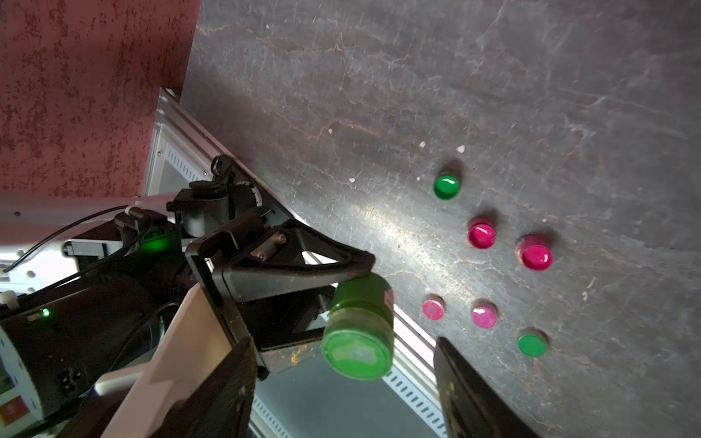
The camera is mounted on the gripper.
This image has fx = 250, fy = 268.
Reading the picture as a north-up map, is the green lid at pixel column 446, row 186 further south than the green paint jar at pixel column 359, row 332?
Answer:
no
A shout from the camera bounces off each object. Which of the green paint jar or the green lid sends its echo back quicker?
Answer:
the green paint jar
If a scanner read this picture from top to bottom, which of the green lid or the green paint jar would get scanned last?
Answer:
the green paint jar
Would it be correct to say the green lid sits farther from the lens than the green paint jar?
Answer:
yes
